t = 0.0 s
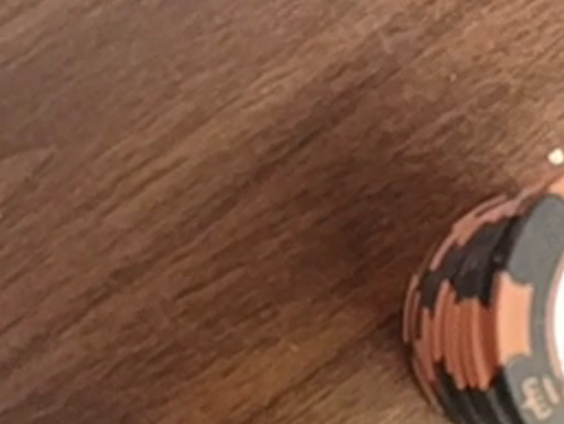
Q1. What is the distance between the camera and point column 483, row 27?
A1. Somewhere near 12.3 cm.

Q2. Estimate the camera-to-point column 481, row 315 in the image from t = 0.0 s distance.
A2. 8.0 cm or so.

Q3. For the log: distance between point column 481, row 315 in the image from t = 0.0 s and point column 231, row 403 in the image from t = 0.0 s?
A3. 5.0 cm

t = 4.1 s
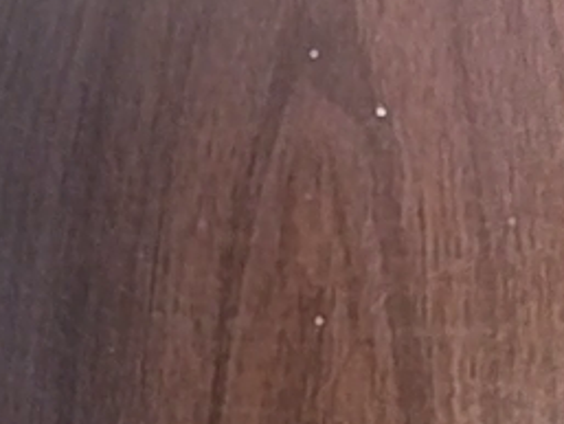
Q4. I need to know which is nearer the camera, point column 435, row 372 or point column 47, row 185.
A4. That would be point column 435, row 372.

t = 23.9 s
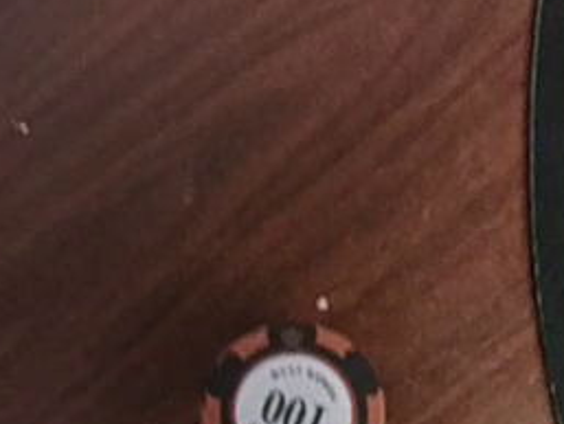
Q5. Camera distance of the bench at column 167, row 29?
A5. That's 22.4 cm.

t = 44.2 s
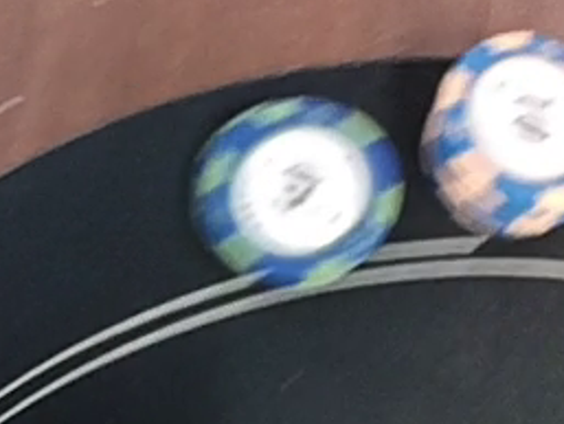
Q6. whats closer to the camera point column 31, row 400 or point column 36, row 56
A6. Point column 31, row 400.

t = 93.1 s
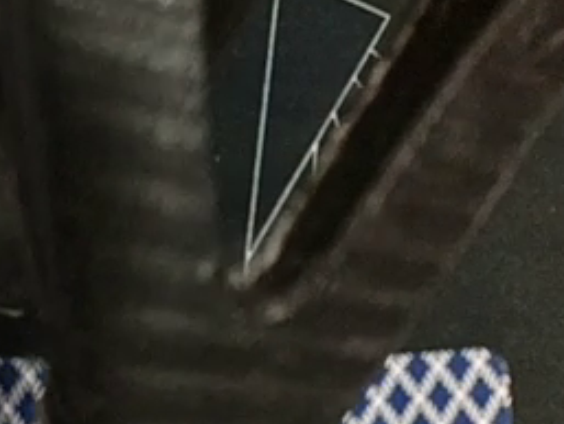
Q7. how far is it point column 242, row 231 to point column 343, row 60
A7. Somewhere around 5.7 cm.

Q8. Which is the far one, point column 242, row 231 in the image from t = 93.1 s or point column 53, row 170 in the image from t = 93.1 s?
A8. My answer is point column 242, row 231 in the image from t = 93.1 s.

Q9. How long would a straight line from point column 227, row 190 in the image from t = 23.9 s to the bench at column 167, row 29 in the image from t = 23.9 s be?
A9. Around 5.6 cm.

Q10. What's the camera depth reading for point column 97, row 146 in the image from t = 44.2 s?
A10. That's 17.0 cm.

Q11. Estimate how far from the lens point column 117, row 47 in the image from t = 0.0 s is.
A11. Roughly 12.3 cm.

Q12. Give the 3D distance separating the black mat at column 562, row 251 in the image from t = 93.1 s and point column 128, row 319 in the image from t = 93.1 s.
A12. Just about 16.4 cm.

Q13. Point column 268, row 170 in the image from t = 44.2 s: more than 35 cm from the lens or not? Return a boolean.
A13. false

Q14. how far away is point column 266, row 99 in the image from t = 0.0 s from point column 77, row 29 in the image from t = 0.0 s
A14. Just about 3.6 cm.

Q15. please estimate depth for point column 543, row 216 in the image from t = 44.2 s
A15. Roughly 14.9 cm from the viewpoint.

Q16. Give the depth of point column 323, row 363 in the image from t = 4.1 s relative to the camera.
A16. Estimated at 11.3 cm.

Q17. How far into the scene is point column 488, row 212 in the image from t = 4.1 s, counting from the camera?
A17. I'd estimate 11.5 cm.

